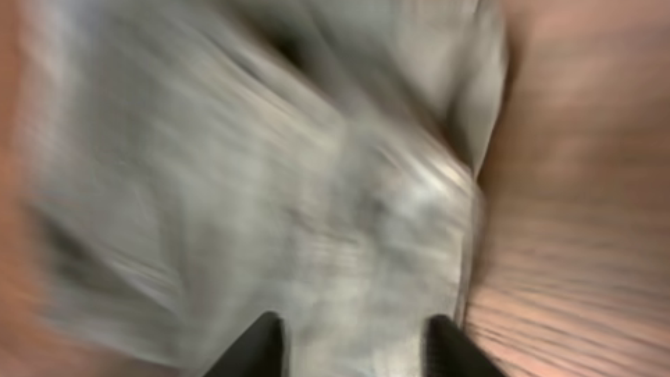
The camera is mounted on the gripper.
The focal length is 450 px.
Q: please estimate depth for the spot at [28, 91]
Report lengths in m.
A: 0.402 meters
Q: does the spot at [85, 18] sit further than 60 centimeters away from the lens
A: Nope
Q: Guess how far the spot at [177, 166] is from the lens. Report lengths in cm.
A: 31.1 centimeters
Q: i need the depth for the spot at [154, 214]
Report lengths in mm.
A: 337 millimeters
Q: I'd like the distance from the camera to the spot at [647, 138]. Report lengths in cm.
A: 15.7 centimeters
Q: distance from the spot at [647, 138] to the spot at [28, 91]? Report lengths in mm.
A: 459 millimeters
